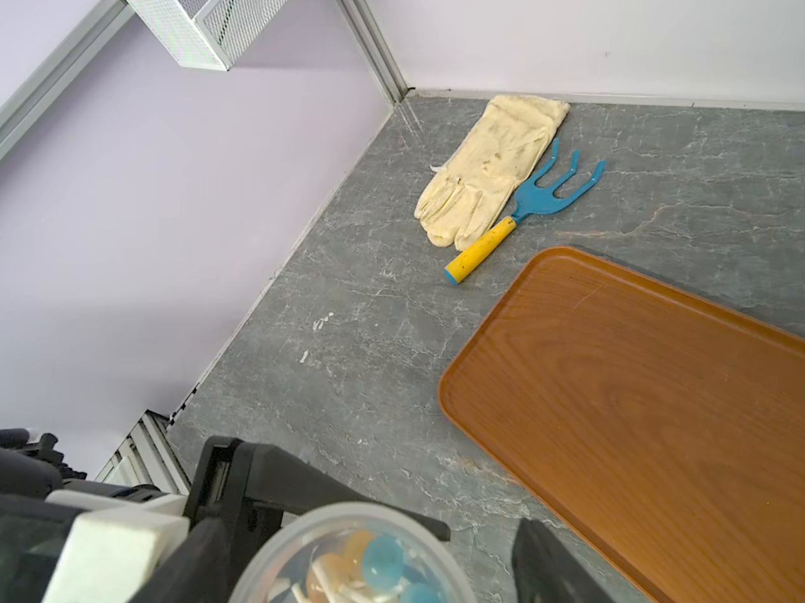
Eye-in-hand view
Please find the distance between the translucent lid and the gripper's fingertips.
It's 1.3 centimetres.
what sideways move puts the gripper in line with the brown tray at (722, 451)?
27.4 centimetres right, approximately.
Distance the end effector must still advance to come level with the brown tray?
19.0 centimetres.
